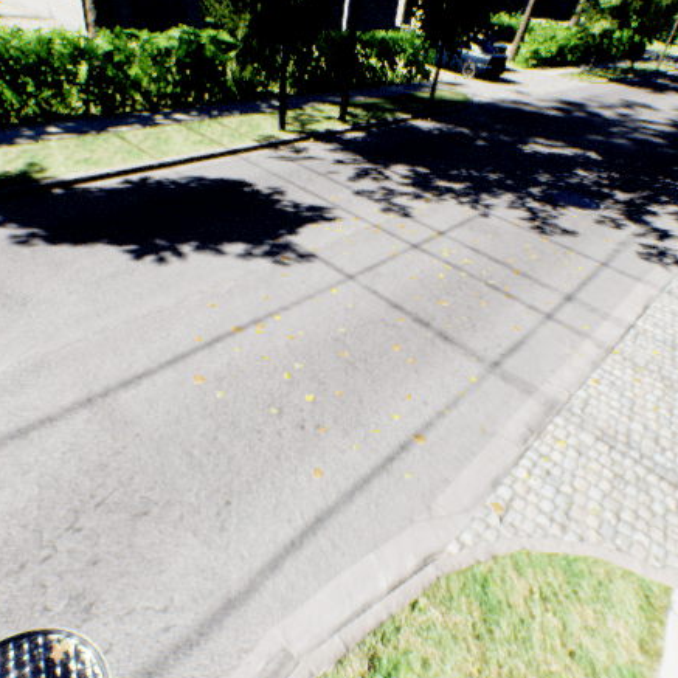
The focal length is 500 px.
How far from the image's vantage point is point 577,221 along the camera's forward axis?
1097 cm

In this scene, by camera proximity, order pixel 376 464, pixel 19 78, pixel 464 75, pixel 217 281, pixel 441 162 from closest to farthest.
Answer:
pixel 376 464, pixel 217 281, pixel 19 78, pixel 441 162, pixel 464 75

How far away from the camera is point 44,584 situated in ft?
13.2

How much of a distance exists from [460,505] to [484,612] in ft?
3.35

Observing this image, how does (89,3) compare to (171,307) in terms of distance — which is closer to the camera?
(171,307)

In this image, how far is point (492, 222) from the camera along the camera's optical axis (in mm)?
10357

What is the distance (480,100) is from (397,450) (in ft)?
61.3

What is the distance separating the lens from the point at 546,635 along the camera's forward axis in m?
4.03

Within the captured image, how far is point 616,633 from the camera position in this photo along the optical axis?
4091 mm

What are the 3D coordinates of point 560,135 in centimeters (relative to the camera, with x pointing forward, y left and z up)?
(1680, -779, 713)

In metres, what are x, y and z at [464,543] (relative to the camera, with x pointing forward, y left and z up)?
(4.64, -1.17, -1.88)

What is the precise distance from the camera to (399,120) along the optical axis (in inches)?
611

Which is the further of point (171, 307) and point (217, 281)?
point (217, 281)

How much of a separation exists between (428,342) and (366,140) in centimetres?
888

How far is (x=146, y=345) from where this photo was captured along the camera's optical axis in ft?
20.4

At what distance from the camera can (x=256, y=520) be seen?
15.1ft

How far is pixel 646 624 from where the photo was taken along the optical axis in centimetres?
417

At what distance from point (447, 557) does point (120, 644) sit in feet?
8.69

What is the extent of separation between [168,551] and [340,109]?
1319 centimetres

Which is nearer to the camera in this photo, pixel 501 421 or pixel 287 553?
pixel 287 553

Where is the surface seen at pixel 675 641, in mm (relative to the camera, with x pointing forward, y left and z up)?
(4093, -2766, -2470)

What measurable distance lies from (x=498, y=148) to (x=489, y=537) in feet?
42.9

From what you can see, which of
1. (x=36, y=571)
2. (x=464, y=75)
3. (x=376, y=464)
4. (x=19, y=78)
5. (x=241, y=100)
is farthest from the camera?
(x=464, y=75)
